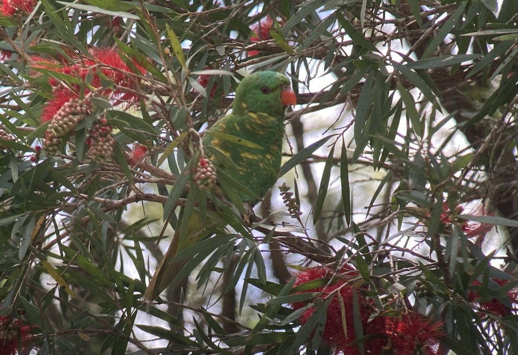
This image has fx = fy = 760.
Operator: How long is the green narrow leaf seen at <345, 183>, as best you can tell (m)?
Robot: 0.079
Operator: please estimate depth for the green narrow leaf seen at <345, 183>
Give it in m.
Robot: 0.674
Operator: Range to the green parrot seen at <247, 160> (m)?
Robot: 0.731
Operator: How much is the width of the green narrow leaf seen at <345, 183> (m)?
Robot: 0.007
Operator: Could you tell me the width of the green parrot seen at <247, 160> (m)?
Robot: 0.080
Operator: What's your best estimate of how long the green parrot seen at <247, 160> is (m)?
Robot: 0.254
